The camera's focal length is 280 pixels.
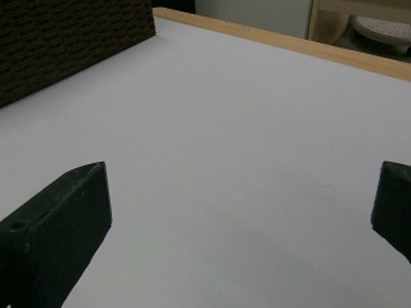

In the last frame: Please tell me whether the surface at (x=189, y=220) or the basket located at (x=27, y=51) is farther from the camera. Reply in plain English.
Of the surface at (x=189, y=220) and the basket located at (x=27, y=51), the one sitting further away is the basket located at (x=27, y=51).

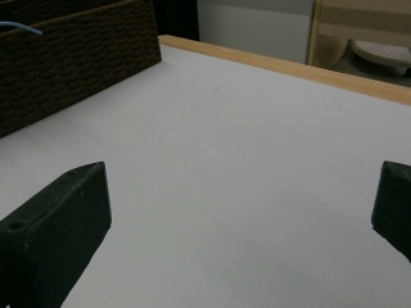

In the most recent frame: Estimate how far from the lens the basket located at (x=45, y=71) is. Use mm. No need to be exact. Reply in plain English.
The basket located at (x=45, y=71) lies at roughly 406 mm from the camera.

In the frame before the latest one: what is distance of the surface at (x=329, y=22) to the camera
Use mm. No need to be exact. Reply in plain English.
Seen from the camera, the surface at (x=329, y=22) lies at a depth of 1475 mm.

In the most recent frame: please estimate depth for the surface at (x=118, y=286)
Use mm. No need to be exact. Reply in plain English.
The distance from the camera to the surface at (x=118, y=286) is 219 mm.

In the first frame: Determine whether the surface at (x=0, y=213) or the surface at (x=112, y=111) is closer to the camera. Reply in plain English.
Comparing the surface at (x=0, y=213) with the surface at (x=112, y=111), the nearer to the camera is the surface at (x=0, y=213).

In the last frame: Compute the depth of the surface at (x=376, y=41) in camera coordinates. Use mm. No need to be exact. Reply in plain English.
Along the camera's viewing axis, the surface at (x=376, y=41) is 1205 mm out.

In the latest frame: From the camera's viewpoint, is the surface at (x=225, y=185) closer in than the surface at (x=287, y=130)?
yes

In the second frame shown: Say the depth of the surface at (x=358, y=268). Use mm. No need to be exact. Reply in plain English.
From the look of it, the surface at (x=358, y=268) is 207 mm from the camera.

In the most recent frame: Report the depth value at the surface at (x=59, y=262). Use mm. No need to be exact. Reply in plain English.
From where the picture was taken, the surface at (x=59, y=262) is about 70 mm away.

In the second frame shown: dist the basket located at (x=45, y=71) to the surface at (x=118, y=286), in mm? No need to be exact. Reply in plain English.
The vector from the basket located at (x=45, y=71) to the surface at (x=118, y=286) has a length of 332 mm.

